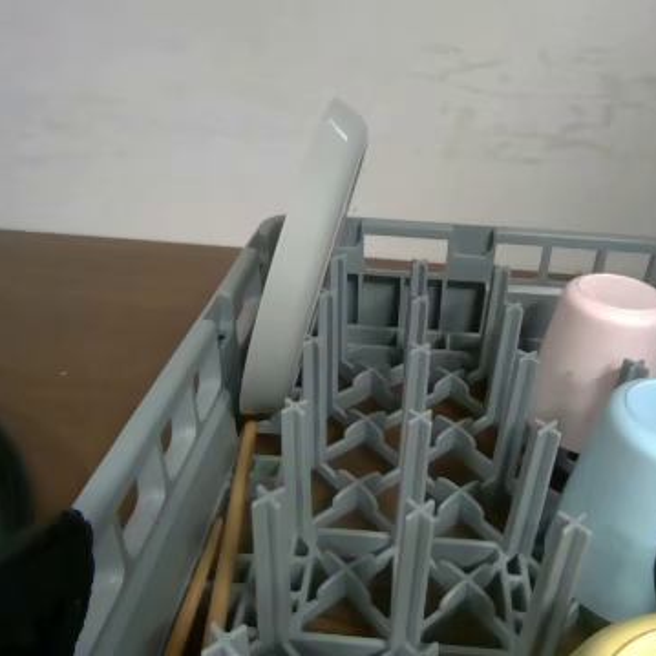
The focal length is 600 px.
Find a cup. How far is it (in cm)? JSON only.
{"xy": [609, 328], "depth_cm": 30.4}
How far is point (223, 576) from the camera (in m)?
0.254
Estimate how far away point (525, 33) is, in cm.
54.9
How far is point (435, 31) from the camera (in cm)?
55.0
